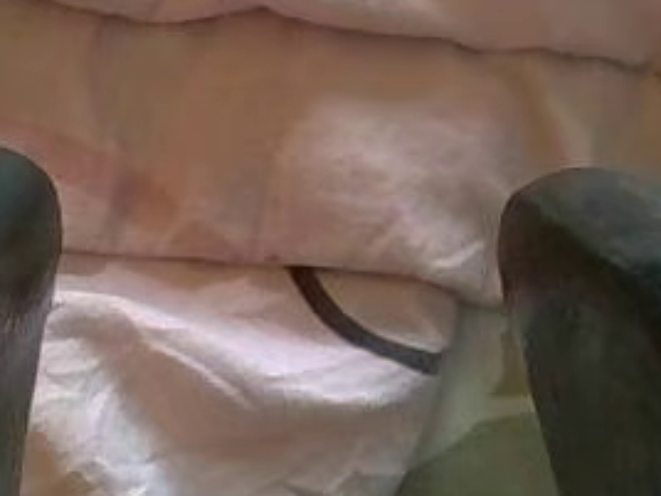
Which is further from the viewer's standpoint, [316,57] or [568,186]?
[316,57]

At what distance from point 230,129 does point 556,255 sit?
0.108 meters

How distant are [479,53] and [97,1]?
3.03 inches

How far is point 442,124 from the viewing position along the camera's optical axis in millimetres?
201

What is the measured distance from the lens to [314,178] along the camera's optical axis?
196mm

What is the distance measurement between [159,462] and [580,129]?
106mm

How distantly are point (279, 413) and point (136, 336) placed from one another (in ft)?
0.098

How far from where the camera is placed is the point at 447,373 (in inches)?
8.42

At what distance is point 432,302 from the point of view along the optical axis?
20.4 cm

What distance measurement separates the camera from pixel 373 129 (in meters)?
0.198

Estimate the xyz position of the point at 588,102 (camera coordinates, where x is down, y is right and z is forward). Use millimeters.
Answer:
(-30, 51, 206)

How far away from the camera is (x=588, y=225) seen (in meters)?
0.089

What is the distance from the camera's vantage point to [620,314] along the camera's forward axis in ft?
0.261

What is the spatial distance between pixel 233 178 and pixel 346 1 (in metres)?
0.041

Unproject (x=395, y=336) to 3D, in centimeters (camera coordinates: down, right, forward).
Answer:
(1.7, 1.2, 20.0)

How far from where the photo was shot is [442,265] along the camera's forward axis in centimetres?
20.3

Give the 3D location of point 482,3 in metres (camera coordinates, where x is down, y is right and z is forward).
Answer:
(-0.049, 0.029, 0.197)

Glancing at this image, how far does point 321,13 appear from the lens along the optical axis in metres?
0.190

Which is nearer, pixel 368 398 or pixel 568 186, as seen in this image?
pixel 568 186

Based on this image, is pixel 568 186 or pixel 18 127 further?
pixel 18 127

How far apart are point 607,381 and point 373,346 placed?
115 mm
